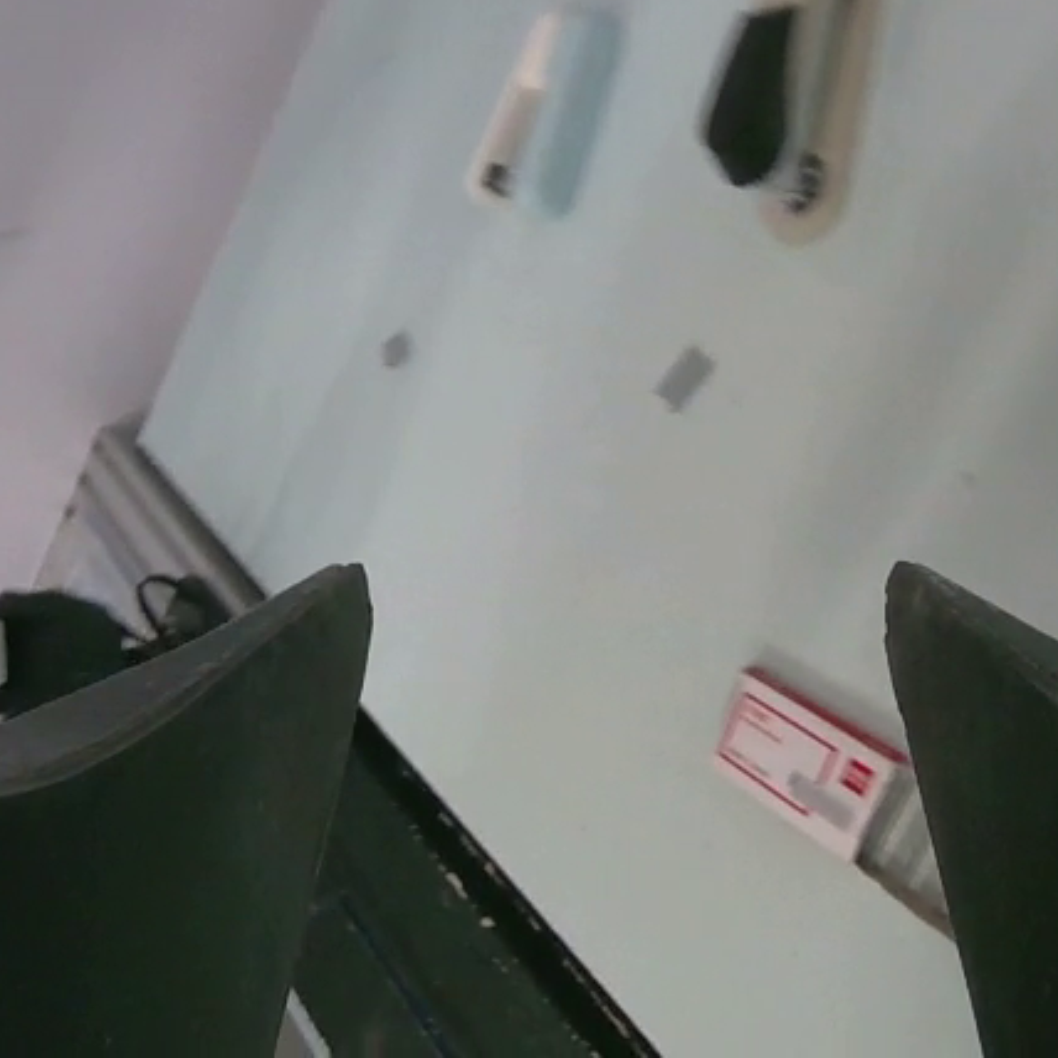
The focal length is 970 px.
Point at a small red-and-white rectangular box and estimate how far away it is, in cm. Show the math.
Pixel: (814, 767)
Opposite edges: (726, 718), (875, 806)
Size in pixels = √((875 − 726)² + (806 − 718)²) = 173 px
Actual size ≈ 6.3 cm
Distance from the camera = focal length × actual size ÷ size in pixels = 970 × 6.3 ÷ 173 = 35.3 cm
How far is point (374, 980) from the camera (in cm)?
45.9
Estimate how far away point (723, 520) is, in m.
0.396
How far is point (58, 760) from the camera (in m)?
0.074
